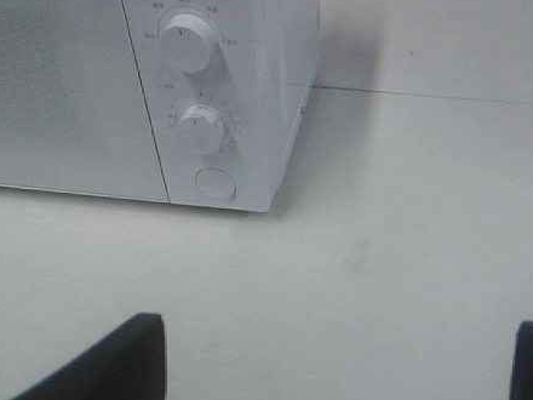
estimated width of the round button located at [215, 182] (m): 0.034
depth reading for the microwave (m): 0.458
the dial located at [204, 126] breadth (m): 0.041
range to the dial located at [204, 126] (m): 0.468
